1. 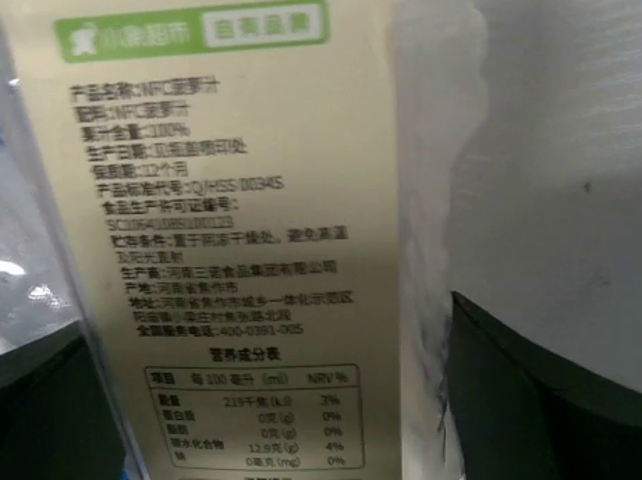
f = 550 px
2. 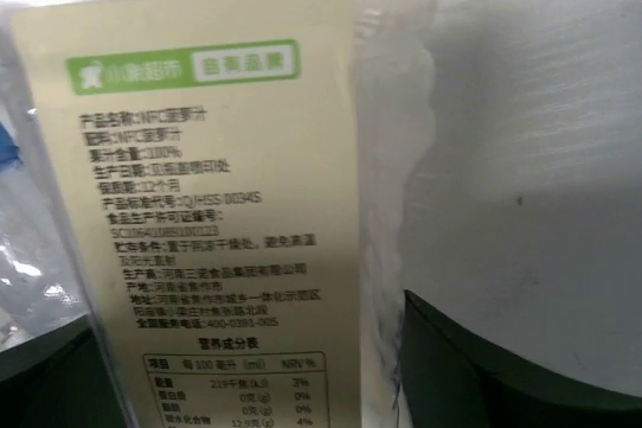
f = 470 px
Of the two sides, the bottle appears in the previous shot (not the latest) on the left.
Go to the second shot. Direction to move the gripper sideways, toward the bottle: left.
